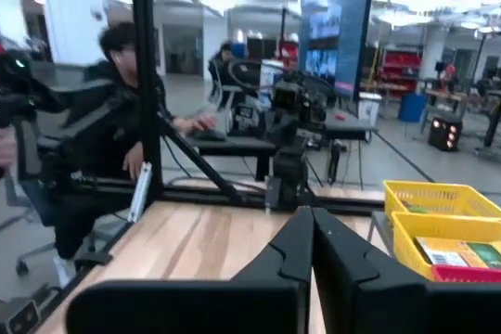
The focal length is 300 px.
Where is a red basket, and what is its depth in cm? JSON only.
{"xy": [446, 273], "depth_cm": 29.2}
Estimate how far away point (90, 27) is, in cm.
371.6
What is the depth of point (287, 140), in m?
0.572
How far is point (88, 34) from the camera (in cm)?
373.4
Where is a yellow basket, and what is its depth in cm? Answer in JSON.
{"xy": [446, 199], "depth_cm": 50.2}
